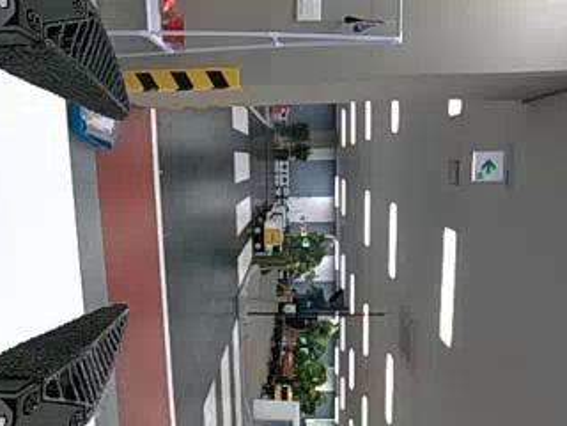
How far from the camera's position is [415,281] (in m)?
5.425

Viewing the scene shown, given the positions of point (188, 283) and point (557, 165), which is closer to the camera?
point (557, 165)

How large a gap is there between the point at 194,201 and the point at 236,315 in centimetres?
336.5

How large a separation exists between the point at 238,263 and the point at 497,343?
4.774 metres

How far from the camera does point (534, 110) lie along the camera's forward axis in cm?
259.8

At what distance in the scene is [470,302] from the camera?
3665mm

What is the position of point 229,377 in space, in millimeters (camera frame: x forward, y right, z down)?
(5932, -841, 2544)

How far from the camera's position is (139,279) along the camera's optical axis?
266.1 centimetres

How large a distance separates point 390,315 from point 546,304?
4.511 metres

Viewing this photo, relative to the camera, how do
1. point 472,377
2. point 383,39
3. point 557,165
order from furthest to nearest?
point 472,377 → point 557,165 → point 383,39

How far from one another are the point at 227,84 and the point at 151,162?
1209mm

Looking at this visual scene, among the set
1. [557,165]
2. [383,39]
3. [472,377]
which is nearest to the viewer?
[383,39]

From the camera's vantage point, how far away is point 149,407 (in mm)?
2822

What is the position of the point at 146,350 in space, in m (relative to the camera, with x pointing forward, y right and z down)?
(2.762, -0.997, 0.997)

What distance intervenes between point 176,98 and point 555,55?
2094mm

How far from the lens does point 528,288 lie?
2698 mm

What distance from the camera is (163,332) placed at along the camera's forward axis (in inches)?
124.26

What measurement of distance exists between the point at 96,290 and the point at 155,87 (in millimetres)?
1147

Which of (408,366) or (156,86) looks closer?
(156,86)

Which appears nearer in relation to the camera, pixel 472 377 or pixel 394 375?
pixel 472 377

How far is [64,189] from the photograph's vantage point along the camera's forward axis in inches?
19.19

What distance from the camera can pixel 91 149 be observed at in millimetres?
2042

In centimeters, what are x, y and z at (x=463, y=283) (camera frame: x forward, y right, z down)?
(380.7, 177.6, 69.3)
